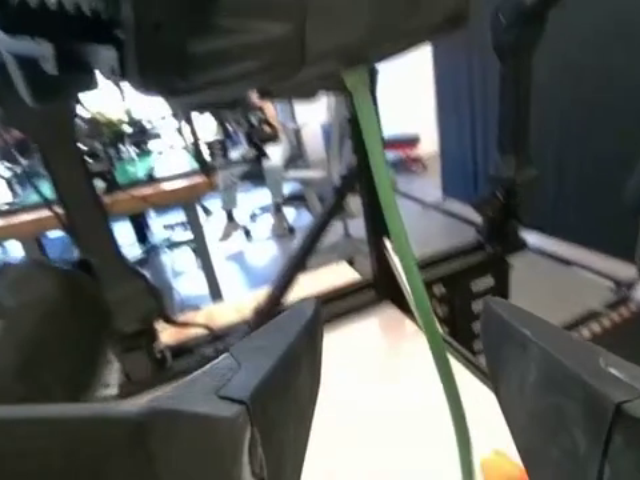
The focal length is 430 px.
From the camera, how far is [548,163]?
7.772 feet

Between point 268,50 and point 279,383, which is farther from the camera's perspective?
point 268,50

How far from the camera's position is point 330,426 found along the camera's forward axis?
46.8 cm

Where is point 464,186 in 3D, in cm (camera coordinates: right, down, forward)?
(108.8, -40.5, 315.4)

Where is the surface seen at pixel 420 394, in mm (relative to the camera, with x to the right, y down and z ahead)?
(116, 177, 486)

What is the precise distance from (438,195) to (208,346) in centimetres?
318.9

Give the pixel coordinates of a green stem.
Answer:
[406, 267]

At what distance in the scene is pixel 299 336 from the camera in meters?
0.083

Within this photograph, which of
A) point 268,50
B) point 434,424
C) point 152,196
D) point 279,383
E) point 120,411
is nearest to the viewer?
point 120,411

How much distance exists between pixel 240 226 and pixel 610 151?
7.753 ft

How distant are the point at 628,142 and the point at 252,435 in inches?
94.86

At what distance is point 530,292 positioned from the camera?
2178 millimetres

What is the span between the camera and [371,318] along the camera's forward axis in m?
0.646

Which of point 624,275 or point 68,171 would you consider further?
point 624,275

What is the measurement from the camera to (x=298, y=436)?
8.3cm

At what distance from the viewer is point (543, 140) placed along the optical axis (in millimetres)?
2359

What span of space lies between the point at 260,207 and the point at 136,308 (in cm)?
265.5

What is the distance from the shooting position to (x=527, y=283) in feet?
7.439
